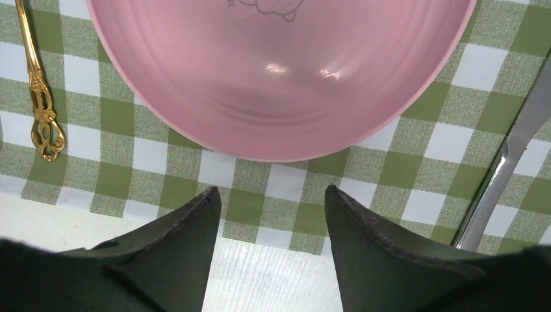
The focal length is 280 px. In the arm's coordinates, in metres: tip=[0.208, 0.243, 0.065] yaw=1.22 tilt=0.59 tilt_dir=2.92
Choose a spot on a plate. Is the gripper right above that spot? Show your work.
Plate: pixel (276, 78)
Where the gripper would land: (280, 163)
Gap right in the picture ≈ -0.002 m
Gap up in the picture ≈ 0.058 m
Picture right, in the arm's axes = (cos(yaw), sin(yaw)) = (cos(1.22), sin(1.22)) = (0.344, 0.939)
Picture up, in the arm's axes = (-sin(yaw), cos(yaw)) = (-0.939, 0.344)
Move = gap right * picture right + gap up * picture up = -0.002 * (0.344, 0.939) + 0.058 * (-0.939, 0.344) = (-0.055, 0.018) m
Goal = tip + move = (0.208, 0.243) + (-0.055, 0.018) = (0.153, 0.261) m
Length of the move = sqrt((-0.055)^2 + 0.018^2) = 0.058 m
Lined up (within 0.02 m)? 0.058 >= 0.02, so no
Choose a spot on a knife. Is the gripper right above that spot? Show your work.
Knife: pixel (534, 113)
Where the gripper would land: (280, 163)
Gap right in the picture ≈ 0.158 m
Gap up in the picture ≈ 0.037 m
Picture right, in the arm's axes = (cos(yaw), sin(yaw)) = (cos(1.22), sin(1.22)) = (0.344, 0.939)
Picture up, in the arm's axes = (-sin(yaw), cos(yaw)) = (-0.939, 0.344)
Move = gap right * picture right + gap up * picture up = 0.158 * (0.344, 0.939) + 0.037 * (-0.939, 0.344) = (0.020, 0.161) m
Goal = tip + move = (0.208, 0.243) + (0.020, 0.161) = (0.228, 0.404) m
Length of the move = sqrt(0.020^2 + 0.161^2) = 0.162 m
Lined up (within 0.02 m)? 0.162 >= 0.02, so no
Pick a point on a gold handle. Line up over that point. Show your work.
Gold handle: pixel (47, 130)
Where the gripper would land: (280, 163)
Gap right in the picture ≈ -0.170 m
Gap up in the picture ≈ 0.022 m
Picture right, in the arm's axes = (cos(yaw), sin(yaw)) = (cos(1.22), sin(1.22)) = (0.344, 0.939)
Picture up, in the arm's axes = (-sin(yaw), cos(yaw)) = (-0.939, 0.344)
Move = gap right * picture right + gap up * picture up = -0.170 * (0.344, 0.939) + 0.022 * (-0.939, 0.344) = (-0.079, -0.152) m
Goal = tip + move = (0.208, 0.243) + (-0.079, -0.152) = (0.129, 0.091) m
Length of the move = sqrt((-0.079)^2 + (-0.152)^2) = 0.171 m
Already lined up (within 0.02 m)? 0.171 >= 0.02, so no
